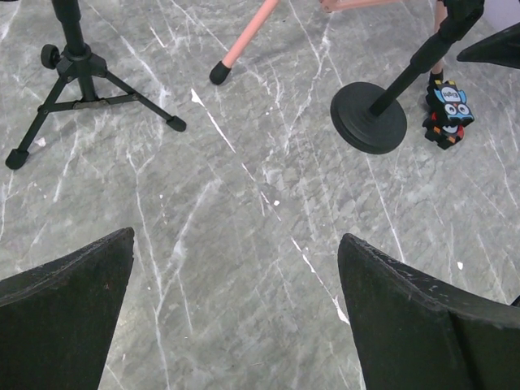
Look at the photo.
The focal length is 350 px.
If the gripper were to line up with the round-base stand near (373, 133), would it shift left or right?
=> right
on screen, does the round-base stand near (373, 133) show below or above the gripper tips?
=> above
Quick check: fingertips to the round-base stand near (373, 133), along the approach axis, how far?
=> about 0.276 metres
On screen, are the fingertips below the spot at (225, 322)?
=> no
